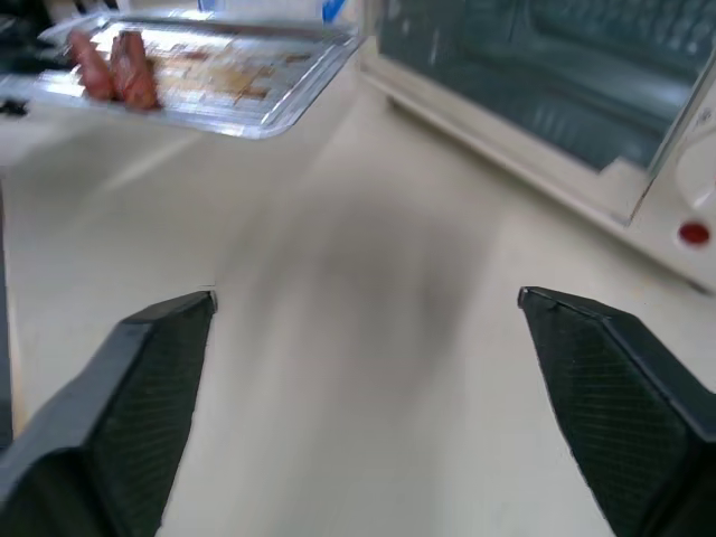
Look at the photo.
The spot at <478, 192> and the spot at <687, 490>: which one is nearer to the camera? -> The spot at <687, 490>.
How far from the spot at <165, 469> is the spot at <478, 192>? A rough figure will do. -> 0.29 m.
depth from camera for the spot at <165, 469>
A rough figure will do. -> 0.07 m.
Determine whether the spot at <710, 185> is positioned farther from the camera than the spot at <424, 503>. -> Yes.
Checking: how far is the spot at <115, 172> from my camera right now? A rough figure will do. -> 0.35 m.
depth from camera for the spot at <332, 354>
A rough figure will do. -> 0.22 m.
